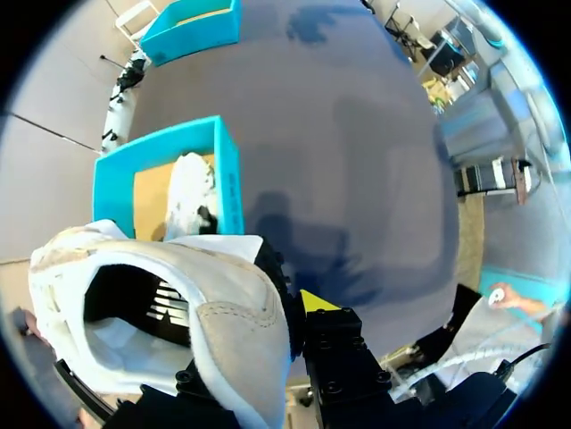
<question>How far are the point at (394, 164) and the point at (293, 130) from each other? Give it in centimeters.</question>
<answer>26.3 cm</answer>
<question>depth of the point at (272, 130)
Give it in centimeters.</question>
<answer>38.8 cm</answer>
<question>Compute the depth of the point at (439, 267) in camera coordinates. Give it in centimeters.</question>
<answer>40.5 cm</answer>
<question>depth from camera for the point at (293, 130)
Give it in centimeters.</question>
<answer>39.0 cm</answer>
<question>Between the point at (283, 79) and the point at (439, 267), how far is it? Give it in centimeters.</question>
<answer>68.3 cm</answer>
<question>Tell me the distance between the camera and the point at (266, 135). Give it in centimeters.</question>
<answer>38.7 cm</answer>
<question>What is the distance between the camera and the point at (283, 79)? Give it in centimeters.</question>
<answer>39.1 cm</answer>
